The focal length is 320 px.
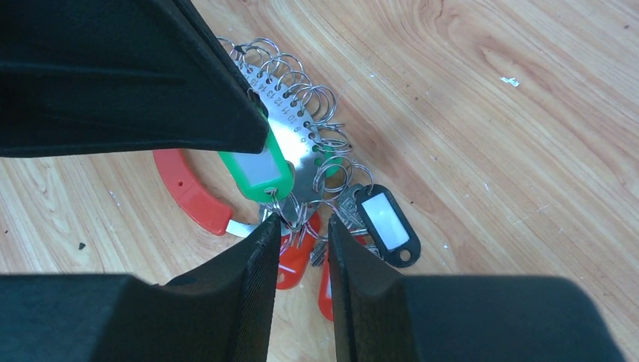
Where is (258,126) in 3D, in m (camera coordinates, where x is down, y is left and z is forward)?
(-0.018, 0.020, 0.109)

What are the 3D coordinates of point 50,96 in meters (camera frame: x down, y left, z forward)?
(-0.021, 0.069, 0.084)

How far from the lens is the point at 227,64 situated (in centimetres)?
9.9

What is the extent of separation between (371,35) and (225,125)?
14.6 cm

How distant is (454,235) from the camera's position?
175mm

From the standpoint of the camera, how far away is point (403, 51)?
20.5cm

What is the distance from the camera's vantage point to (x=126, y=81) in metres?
0.087

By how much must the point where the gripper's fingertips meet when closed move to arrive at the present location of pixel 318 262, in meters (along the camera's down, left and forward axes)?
(0.026, -0.007, 0.031)

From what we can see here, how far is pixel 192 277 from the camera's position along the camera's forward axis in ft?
0.256

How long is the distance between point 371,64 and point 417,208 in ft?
0.311

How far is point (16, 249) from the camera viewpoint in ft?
0.679

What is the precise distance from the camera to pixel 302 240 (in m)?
0.183

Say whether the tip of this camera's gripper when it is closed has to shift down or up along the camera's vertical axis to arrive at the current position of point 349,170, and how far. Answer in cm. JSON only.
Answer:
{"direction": "up", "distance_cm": 2.4}

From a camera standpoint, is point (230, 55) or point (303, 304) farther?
point (230, 55)

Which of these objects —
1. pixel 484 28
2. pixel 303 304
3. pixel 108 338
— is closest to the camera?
pixel 108 338

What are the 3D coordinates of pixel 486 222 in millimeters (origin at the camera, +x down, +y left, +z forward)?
(23, -92, 174)

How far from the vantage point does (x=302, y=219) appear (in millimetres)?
183

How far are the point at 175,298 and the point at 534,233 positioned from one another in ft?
0.608

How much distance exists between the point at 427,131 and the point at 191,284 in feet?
0.524

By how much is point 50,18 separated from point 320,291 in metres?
0.153

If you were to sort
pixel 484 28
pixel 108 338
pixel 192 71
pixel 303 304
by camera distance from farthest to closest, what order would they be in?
pixel 484 28
pixel 303 304
pixel 192 71
pixel 108 338

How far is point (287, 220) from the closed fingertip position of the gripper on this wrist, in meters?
0.036

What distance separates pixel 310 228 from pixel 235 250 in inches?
3.44

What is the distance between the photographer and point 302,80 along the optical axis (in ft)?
0.685

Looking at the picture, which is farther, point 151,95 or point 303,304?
point 303,304

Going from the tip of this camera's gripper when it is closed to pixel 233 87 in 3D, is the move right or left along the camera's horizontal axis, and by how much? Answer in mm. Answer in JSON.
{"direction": "left", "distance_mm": 19}

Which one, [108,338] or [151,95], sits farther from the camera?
[151,95]
